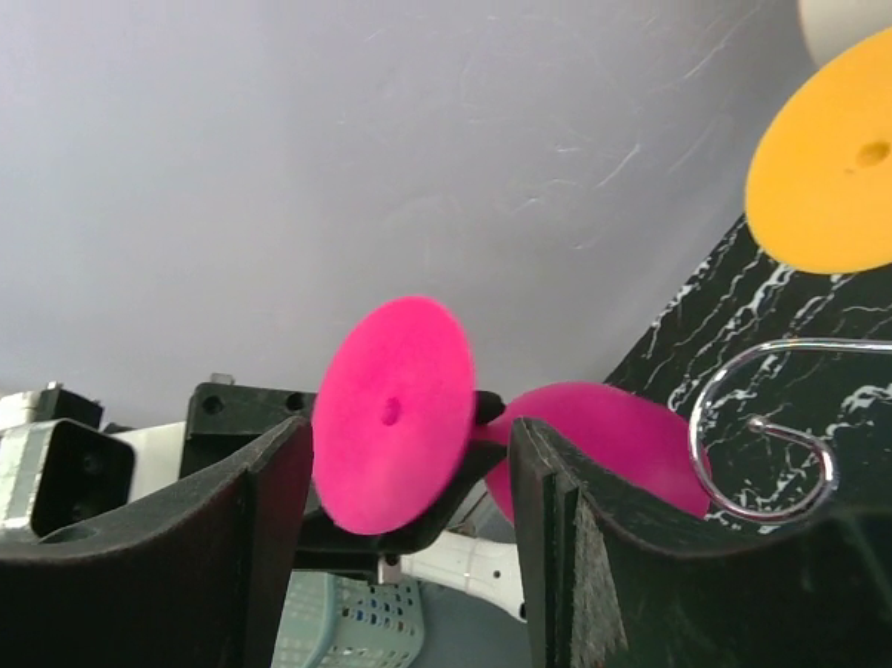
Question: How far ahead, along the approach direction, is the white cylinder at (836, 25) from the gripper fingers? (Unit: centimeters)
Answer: 31.0 centimeters

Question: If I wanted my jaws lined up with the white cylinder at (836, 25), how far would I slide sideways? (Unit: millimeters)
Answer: right by 264 millimeters

